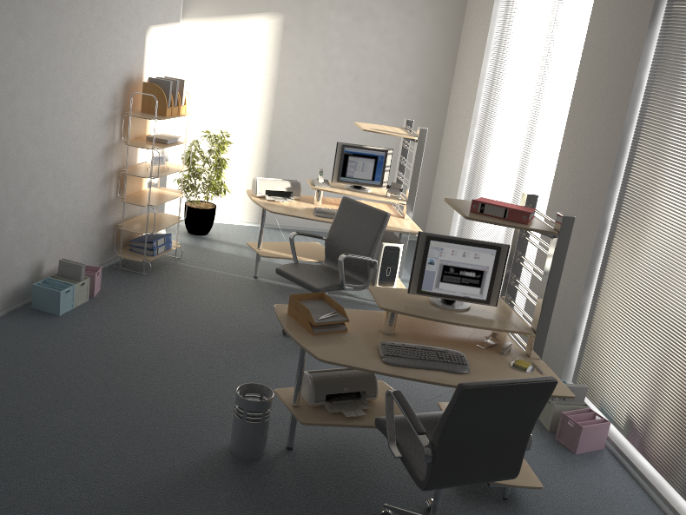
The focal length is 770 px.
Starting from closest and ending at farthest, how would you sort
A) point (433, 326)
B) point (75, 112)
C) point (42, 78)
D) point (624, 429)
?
point (433, 326)
point (624, 429)
point (42, 78)
point (75, 112)

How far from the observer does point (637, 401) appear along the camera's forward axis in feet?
16.1

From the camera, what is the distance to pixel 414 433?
376 cm

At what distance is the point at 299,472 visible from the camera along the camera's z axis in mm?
4260

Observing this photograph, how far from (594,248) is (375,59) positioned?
3822 millimetres

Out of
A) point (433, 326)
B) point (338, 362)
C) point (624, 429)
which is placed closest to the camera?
point (338, 362)

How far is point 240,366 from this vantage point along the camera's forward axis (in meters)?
5.33

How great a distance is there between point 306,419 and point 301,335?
468mm

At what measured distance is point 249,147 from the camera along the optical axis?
8375mm

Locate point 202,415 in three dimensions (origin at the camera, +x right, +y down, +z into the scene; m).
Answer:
(-0.85, 0.95, 4.66)

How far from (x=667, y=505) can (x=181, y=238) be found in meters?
5.11

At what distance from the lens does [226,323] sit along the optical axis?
599 centimetres

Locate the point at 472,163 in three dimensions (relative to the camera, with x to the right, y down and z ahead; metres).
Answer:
(1.33, -0.97, 7.94)

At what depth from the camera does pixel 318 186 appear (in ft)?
22.8

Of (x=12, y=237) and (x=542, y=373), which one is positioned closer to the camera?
(x=542, y=373)

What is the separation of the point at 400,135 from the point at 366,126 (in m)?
0.38

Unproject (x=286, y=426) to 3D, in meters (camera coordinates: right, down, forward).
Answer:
(-0.34, 1.02, 4.68)

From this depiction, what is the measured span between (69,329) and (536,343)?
10.6 feet

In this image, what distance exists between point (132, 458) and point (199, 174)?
13.5 feet

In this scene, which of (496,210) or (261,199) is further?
(261,199)

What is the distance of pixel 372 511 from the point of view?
4024 mm

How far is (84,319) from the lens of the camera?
18.6 ft
